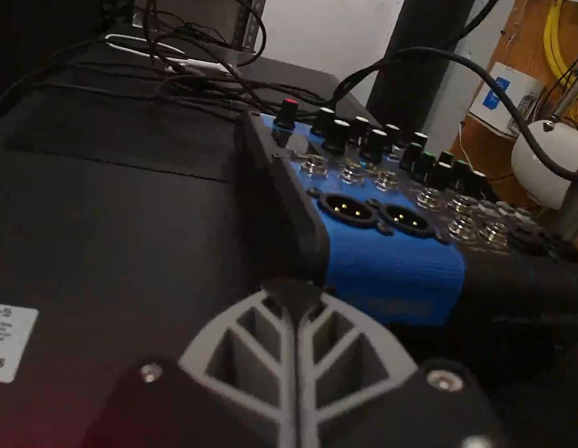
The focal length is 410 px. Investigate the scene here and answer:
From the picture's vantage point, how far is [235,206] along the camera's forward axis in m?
0.229

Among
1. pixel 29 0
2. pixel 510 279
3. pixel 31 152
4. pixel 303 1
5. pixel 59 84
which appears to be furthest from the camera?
pixel 303 1

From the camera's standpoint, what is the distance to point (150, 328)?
0.481 feet

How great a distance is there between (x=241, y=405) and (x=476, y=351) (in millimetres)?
106

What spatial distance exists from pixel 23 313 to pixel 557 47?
4.822 feet

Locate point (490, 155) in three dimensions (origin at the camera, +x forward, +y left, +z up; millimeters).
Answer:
(1389, -712, 232)

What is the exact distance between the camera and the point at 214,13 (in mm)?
1580

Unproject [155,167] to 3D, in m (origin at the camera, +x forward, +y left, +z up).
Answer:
(0.239, 0.079, 0.032)

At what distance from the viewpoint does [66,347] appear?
13.0 centimetres

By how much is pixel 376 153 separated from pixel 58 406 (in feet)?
0.648

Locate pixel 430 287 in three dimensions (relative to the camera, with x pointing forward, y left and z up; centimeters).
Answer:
(12.7, -4.4, -2.0)

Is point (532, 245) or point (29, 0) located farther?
point (29, 0)

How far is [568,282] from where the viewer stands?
0.142m

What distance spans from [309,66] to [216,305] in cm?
178.2

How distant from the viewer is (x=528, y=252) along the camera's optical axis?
154 millimetres

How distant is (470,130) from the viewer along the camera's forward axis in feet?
4.862

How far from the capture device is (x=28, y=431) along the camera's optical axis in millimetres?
105

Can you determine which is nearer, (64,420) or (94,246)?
(64,420)

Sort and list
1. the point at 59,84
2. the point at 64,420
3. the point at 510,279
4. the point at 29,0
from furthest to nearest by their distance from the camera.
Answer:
the point at 29,0 > the point at 59,84 > the point at 510,279 > the point at 64,420

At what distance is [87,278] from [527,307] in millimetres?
162

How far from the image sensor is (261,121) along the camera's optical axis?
0.259m

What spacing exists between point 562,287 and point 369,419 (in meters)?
0.111

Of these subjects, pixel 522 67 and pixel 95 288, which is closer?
pixel 95 288
